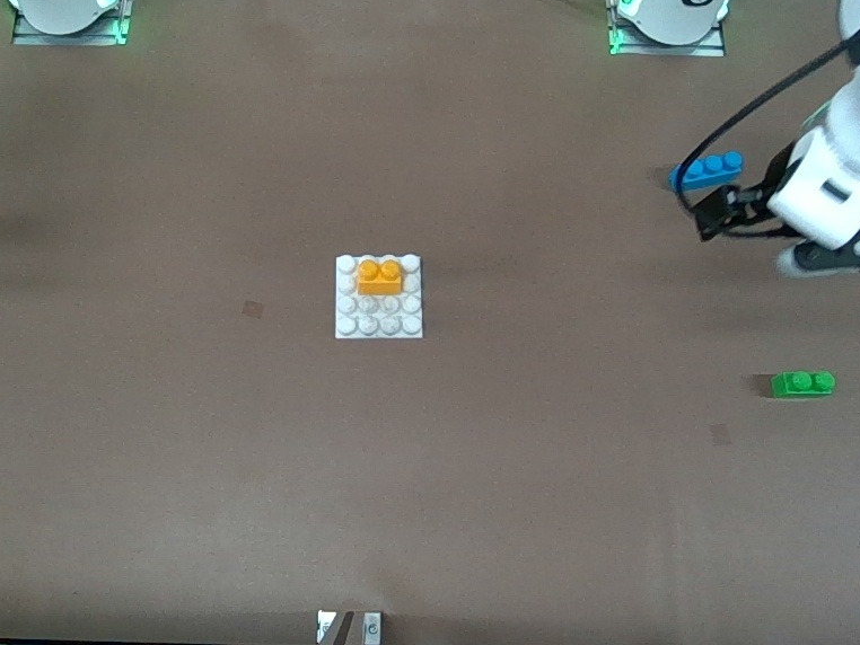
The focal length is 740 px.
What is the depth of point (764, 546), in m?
0.998
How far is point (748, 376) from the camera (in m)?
1.075
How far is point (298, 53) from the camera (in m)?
1.250
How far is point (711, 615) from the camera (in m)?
0.971
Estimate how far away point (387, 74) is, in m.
1.230
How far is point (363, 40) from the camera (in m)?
1.256
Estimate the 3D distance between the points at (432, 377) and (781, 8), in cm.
91.0
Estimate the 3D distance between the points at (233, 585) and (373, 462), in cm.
24.7
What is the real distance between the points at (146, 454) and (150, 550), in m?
0.129
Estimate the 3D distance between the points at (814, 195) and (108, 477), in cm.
90.4
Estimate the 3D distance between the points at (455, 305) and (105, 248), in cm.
54.7
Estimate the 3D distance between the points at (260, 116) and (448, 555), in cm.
74.2
